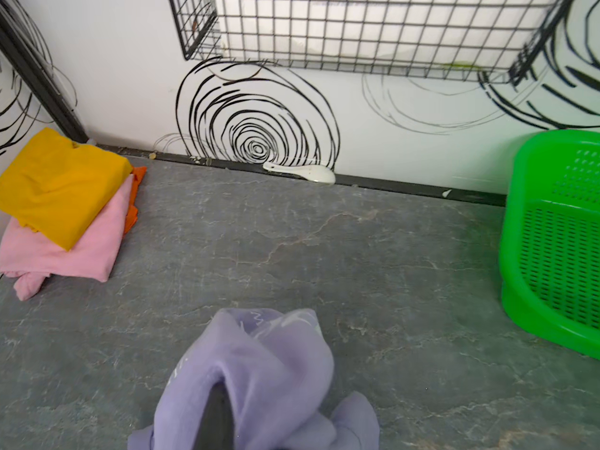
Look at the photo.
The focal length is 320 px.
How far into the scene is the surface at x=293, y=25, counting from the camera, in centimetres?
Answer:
The depth is 24.1 cm.
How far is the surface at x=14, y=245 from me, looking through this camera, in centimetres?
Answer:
I'd say 45.2 cm.
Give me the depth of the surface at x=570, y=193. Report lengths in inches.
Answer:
20.6 in, roughly.
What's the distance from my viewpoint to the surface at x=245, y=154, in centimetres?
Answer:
It's about 62.7 cm away.
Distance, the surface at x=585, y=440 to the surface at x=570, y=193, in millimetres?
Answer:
Estimated: 289 mm.
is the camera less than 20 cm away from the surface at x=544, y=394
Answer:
No.
